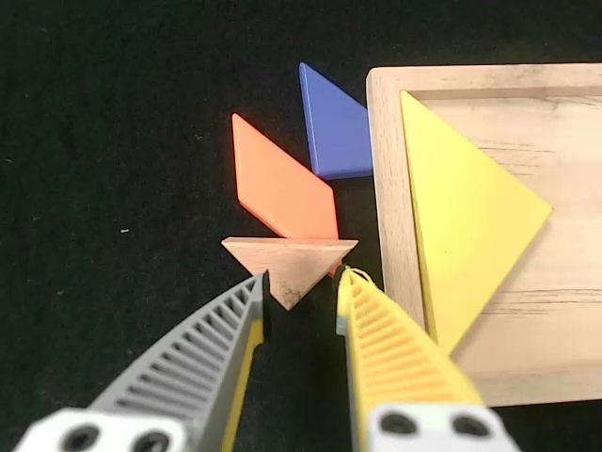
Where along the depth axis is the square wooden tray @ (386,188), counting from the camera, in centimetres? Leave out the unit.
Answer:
15.7
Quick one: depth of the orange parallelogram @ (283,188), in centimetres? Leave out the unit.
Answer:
15.8
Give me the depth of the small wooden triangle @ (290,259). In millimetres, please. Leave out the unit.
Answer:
146
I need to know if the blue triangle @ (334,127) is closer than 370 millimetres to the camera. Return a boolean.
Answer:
True
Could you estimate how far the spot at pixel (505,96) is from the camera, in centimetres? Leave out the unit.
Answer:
17.0
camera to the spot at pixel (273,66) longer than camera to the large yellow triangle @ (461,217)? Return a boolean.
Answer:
True
